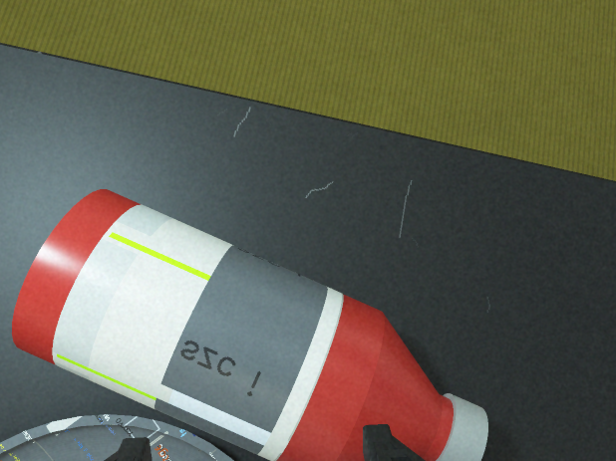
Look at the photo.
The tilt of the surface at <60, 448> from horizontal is 22 deg.
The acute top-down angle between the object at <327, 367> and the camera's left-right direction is 23 deg.
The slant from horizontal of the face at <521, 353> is 0 deg.
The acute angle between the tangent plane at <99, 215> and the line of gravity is 52 deg.
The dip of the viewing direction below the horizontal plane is 77 deg.
